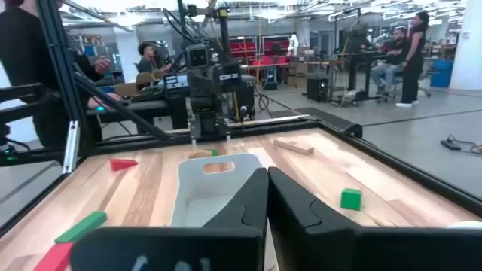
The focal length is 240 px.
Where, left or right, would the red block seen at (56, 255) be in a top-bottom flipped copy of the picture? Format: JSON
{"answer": "left"}
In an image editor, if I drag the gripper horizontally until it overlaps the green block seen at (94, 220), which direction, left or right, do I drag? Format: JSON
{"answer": "left"}
